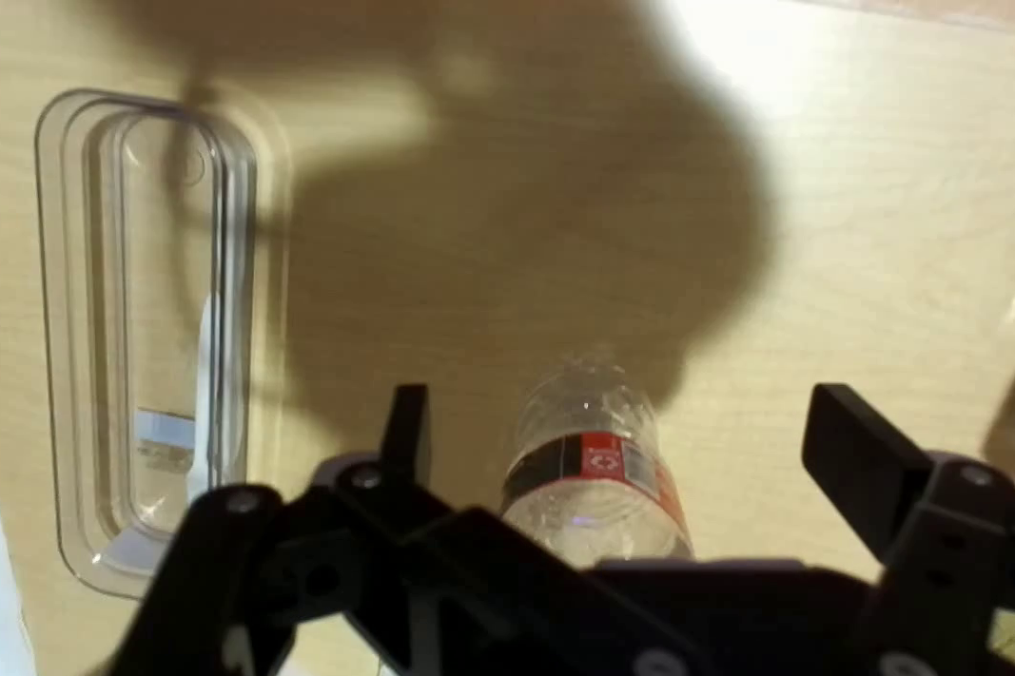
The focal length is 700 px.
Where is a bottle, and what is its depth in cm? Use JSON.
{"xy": [591, 495], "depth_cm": 21.0}
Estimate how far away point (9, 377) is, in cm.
39.8
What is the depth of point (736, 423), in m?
0.357
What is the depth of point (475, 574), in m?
0.086
